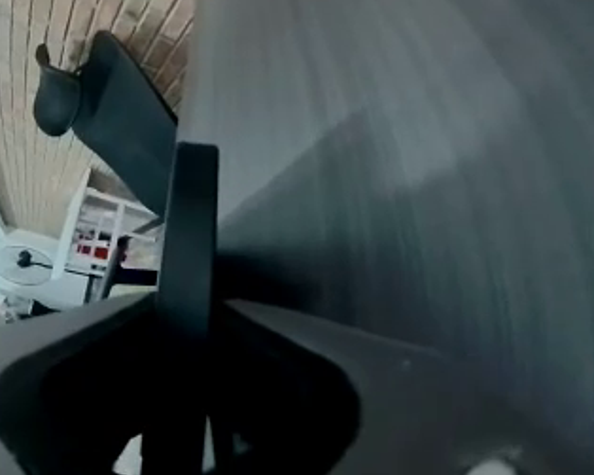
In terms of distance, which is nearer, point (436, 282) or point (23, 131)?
point (436, 282)

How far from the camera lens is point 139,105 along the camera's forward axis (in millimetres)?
575

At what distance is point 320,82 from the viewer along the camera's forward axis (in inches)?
6.00

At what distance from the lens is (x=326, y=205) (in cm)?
13.9

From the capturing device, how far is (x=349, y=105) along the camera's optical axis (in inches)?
5.42

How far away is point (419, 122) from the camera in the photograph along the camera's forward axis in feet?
0.368

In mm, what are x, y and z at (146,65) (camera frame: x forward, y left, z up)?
(655, 419, 502)

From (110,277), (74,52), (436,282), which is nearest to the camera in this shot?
(436,282)

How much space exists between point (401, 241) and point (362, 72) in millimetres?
83

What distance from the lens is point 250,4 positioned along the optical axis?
0.224 metres

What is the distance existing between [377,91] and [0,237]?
450.4 cm

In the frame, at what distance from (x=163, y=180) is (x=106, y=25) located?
49.4cm

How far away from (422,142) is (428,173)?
1.2cm

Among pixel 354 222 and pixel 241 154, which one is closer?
pixel 354 222

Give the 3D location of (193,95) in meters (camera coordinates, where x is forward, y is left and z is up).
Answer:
(0.281, 0.109, 0.159)

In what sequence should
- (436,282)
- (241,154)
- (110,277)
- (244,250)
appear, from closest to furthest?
(436,282) < (244,250) < (241,154) < (110,277)

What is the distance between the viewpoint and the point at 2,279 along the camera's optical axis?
251.2cm

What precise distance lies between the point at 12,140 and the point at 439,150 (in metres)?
1.706

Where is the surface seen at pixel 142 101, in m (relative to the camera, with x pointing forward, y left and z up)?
(0.562, 0.357, 0.321)

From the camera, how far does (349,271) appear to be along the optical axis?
12.5 cm

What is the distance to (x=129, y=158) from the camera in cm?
76.9

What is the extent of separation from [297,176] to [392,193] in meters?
0.055

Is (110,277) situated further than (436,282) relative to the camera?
Yes
